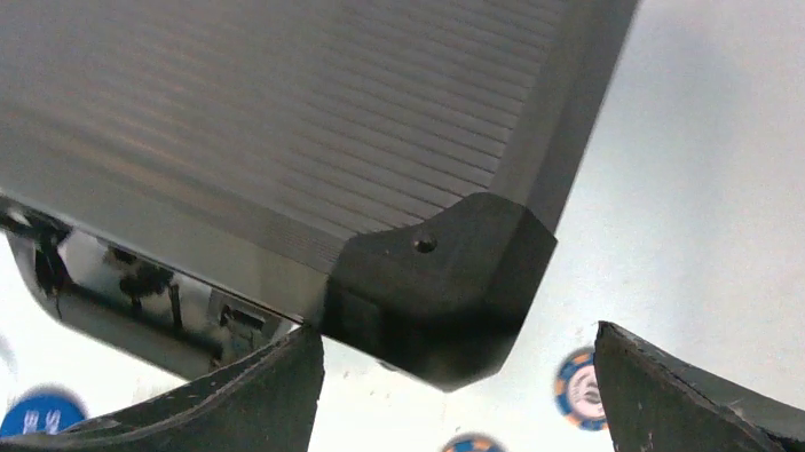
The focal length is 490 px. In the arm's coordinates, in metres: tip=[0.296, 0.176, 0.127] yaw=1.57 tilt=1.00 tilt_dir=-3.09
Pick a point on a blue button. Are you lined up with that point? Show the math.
Blue button: at (46, 412)
Spot straight below the gripper: (458, 333)
Error right in the image ≈ -0.235 m
Error up in the image ≈ -0.044 m
Image right, in the arm's axes = (cos(yaw), sin(yaw)) = (cos(1.57), sin(1.57)) = (0.001, 1.000)
Image up, in the arm's axes = (-sin(yaw), cos(yaw)) = (-1.000, 0.001)
Move = error right * image right + error up * image up = -0.235 * (0.001, 1.000) + (-0.044) * (-1.000, 0.001) = (0.044, -0.235) m
Goal = tip + move = (0.296, 0.176) + (0.044, -0.235) = (0.340, -0.059) m
Distance to move = sqrt(0.044^2 + (-0.235)^2) = 0.239 m
Lined up (within 0.02 m)? 0.239 >= 0.02, so no
